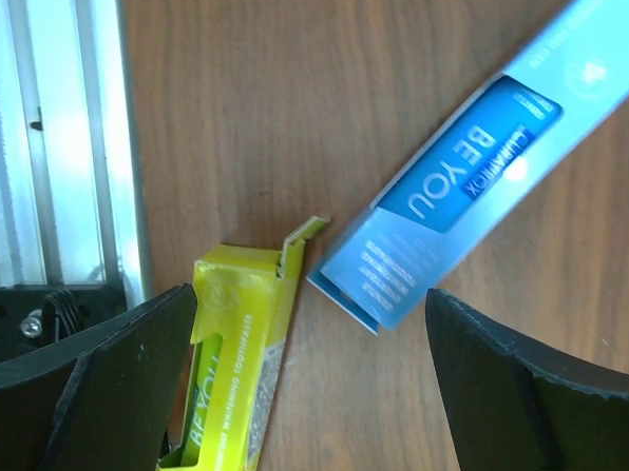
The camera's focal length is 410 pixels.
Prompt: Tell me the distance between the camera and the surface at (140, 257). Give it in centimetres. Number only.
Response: 19.8

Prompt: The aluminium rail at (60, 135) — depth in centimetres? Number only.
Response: 19.2

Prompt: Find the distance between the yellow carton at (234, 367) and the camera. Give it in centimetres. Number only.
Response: 16.7

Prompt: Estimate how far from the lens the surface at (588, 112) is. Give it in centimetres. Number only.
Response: 14.3

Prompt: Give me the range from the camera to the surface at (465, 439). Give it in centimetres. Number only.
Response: 10.6

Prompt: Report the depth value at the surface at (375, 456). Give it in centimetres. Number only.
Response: 20.3

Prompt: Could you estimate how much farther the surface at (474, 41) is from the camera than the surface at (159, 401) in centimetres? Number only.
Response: 4.9

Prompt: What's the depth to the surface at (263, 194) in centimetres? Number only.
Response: 18.9

